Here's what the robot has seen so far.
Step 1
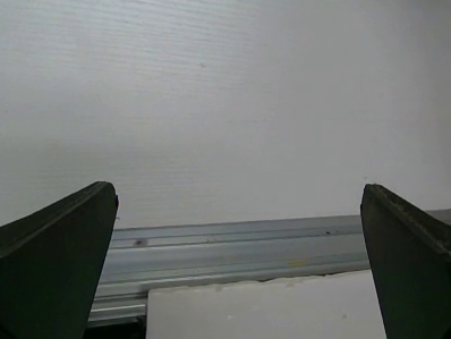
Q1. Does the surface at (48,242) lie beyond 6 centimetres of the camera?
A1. Yes.

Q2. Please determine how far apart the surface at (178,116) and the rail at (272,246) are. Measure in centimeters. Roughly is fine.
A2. Roughly 15 centimetres.

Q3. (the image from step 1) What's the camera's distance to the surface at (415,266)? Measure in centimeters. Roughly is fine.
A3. Roughly 10 centimetres.

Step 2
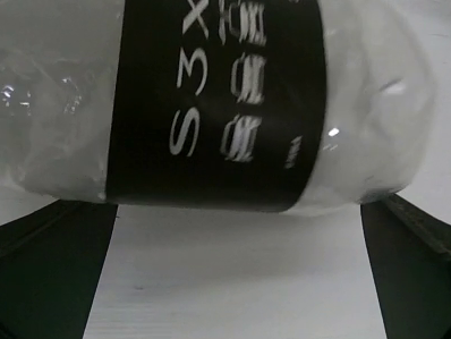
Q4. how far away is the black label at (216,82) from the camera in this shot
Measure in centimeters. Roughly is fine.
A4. Roughly 9 centimetres.

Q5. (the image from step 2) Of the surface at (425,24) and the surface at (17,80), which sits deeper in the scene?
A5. The surface at (425,24).

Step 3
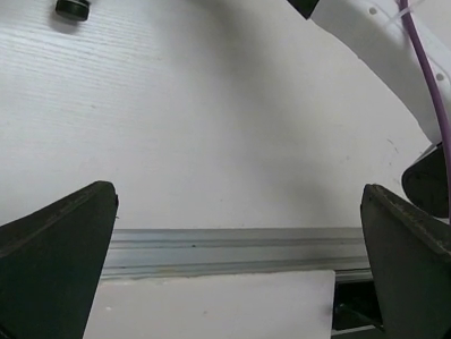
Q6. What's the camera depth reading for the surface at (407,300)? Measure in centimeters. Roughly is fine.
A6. Roughly 11 centimetres.

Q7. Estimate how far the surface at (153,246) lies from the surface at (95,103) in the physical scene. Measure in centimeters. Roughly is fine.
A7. Roughly 18 centimetres.

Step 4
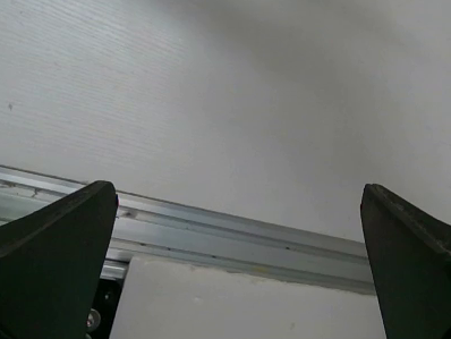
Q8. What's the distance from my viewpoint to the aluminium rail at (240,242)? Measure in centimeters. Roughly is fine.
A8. Roughly 46 centimetres.

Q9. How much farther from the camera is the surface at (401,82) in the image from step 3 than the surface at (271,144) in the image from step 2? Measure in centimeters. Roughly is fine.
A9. 30 centimetres.

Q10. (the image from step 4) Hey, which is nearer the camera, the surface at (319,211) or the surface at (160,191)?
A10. The surface at (160,191).

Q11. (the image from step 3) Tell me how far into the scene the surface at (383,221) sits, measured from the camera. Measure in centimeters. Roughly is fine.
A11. Roughly 12 centimetres.

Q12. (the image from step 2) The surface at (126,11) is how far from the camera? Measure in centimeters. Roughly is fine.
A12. Roughly 9 centimetres.

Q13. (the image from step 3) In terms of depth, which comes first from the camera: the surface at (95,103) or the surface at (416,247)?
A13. The surface at (416,247).

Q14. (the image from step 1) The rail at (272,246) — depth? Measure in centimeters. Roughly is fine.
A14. Roughly 41 centimetres.

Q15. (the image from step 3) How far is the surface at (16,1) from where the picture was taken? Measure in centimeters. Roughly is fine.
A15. Roughly 45 centimetres.

